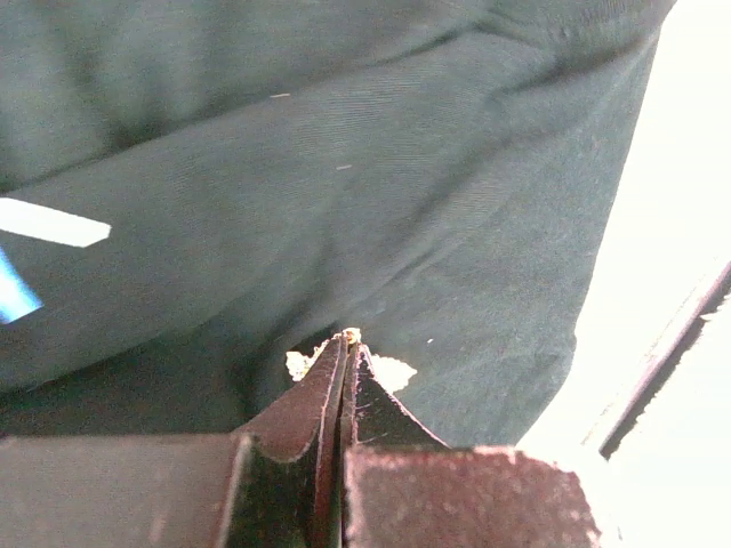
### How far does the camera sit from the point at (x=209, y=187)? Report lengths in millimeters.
103

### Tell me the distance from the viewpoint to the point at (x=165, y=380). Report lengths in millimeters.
118

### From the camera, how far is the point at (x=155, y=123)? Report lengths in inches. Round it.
4

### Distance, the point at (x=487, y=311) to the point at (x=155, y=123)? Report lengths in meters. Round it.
0.14

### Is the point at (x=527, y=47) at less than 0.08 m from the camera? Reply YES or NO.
NO

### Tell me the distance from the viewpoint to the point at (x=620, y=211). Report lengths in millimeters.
216

